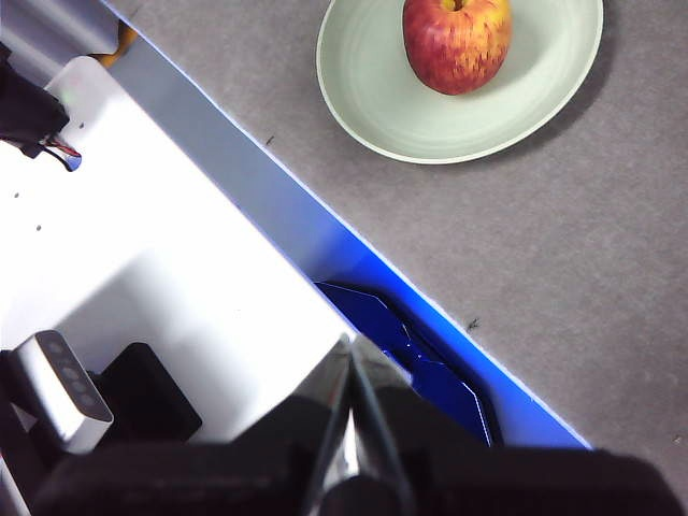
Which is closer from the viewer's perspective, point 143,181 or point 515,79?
point 515,79

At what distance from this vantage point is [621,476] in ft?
0.179

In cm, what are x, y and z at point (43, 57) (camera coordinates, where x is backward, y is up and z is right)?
(-136.3, 56.0, -86.9)

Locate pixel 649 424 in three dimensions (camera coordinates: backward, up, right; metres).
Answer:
(-0.278, -0.096, 0.170)

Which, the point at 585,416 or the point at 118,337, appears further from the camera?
the point at 118,337

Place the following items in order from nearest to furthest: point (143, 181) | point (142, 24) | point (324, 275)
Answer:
point (143, 181) → point (142, 24) → point (324, 275)

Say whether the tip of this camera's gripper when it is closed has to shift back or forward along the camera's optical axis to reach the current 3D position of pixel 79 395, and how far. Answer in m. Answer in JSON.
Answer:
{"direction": "forward", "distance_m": 0.122}

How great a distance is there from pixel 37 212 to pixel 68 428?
0.286 meters

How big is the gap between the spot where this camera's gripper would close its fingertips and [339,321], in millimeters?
210

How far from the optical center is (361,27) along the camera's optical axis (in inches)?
15.61

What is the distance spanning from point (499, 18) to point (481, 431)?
0.771m

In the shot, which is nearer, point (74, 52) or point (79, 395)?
point (79, 395)

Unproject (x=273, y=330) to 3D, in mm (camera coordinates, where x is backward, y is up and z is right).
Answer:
(-354, -54, -58)

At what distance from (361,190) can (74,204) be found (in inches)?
10.55

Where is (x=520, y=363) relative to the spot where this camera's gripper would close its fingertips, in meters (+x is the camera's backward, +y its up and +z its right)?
(-0.171, -0.042, 0.106)

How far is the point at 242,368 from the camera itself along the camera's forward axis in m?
0.355

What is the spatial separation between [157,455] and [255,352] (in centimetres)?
30.6

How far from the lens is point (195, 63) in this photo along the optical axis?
1.441 ft

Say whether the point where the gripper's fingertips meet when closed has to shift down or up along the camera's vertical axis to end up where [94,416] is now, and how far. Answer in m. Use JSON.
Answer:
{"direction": "down", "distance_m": 0.057}

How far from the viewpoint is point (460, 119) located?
1.152 feet

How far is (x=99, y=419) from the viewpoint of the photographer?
0.833ft

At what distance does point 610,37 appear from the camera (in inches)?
13.18

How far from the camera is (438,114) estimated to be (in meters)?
0.358

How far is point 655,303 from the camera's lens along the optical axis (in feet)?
0.954

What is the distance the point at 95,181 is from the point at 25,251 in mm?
93

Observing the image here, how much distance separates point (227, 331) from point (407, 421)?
0.298 metres

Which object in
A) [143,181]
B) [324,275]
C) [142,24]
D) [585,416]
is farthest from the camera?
[324,275]
